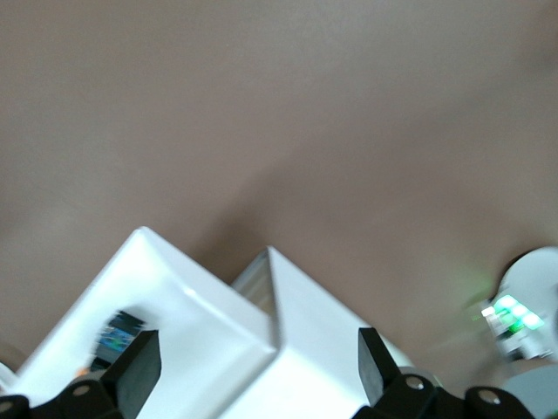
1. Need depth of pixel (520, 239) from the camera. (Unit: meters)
Approximately 0.614 m.
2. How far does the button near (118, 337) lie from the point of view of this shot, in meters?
It's about 0.339 m away.
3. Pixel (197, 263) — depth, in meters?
0.579 m from the camera.
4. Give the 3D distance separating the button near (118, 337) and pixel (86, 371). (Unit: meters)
Roughly 0.068 m in a straight line.
